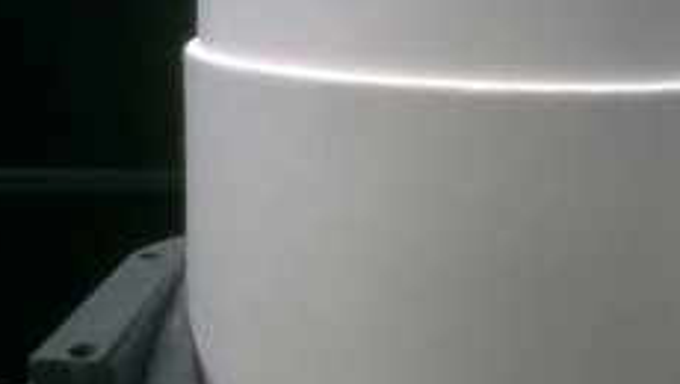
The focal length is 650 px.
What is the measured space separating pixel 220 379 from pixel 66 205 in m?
1.157

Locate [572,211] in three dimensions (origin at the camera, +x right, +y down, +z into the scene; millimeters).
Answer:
(20, 2, 54)

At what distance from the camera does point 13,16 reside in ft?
3.435

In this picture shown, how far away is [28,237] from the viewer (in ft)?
3.591

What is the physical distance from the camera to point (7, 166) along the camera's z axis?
1.063m

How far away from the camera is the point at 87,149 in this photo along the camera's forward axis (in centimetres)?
115.5

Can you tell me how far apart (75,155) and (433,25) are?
118.4 centimetres

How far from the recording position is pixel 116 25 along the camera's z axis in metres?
1.163

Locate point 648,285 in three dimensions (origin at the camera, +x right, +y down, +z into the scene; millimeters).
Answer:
(29, 9, 59)

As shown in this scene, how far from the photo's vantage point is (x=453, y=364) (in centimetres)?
5.6

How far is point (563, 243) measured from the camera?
5.4 cm

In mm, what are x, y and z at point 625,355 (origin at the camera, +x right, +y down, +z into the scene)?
(27, 16, 59)

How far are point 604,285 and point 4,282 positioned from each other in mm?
1180

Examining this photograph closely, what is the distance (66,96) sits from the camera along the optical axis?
1.119 metres

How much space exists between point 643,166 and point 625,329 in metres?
0.015

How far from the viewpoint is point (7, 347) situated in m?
1.091

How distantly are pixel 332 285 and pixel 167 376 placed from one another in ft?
0.090

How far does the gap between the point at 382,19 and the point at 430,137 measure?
0.034ft
